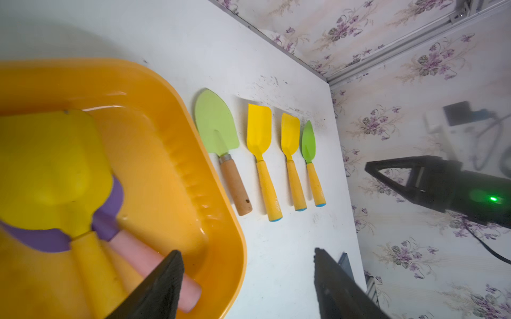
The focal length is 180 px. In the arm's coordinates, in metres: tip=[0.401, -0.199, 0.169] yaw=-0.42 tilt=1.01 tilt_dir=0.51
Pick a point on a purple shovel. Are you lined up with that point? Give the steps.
Purple shovel: at (130, 246)
Spot straight below the gripper: (157, 234)
Offset right in the image ~ -0.027 m
Offset up in the image ~ -0.008 m
Image right, in the arm's axes = (cos(yaw), sin(yaw)) = (cos(-0.42), sin(-0.42)) = (0.913, -0.408)
Image up, in the arm's axes = (-sin(yaw), cos(yaw)) = (0.408, 0.913)
Move = offset right * image right + offset up * image up = -0.027 * (0.913, -0.408) + (-0.008) * (0.408, 0.913) = (-0.028, 0.004) m
Goal = tip + move = (0.401, -0.199) + (-0.028, 0.004) = (0.373, -0.195) m
Length of the move = sqrt((-0.028)**2 + 0.004**2) = 0.028 m
Lined up (within 0.02 m)? 0.028 >= 0.02, so no
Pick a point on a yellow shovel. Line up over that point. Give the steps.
Yellow shovel: at (52, 171)
Spot straight below the gripper: (157, 234)
Offset right in the image ~ -0.093 m
Offset up in the image ~ 0.053 m
Image right, in the arm's axes = (cos(yaw), sin(yaw)) = (cos(-0.42), sin(-0.42)) = (0.913, -0.408)
Image up, in the arm's axes = (-sin(yaw), cos(yaw)) = (0.408, 0.913)
Move = offset right * image right + offset up * image up = -0.093 * (0.913, -0.408) + 0.053 * (0.408, 0.913) = (-0.063, 0.086) m
Goal = tip + move = (0.401, -0.199) + (-0.063, 0.086) = (0.338, -0.113) m
Length of the move = sqrt((-0.063)**2 + 0.086**2) = 0.107 m
Already lined up (within 0.02 m)? 0.107 >= 0.02, so no
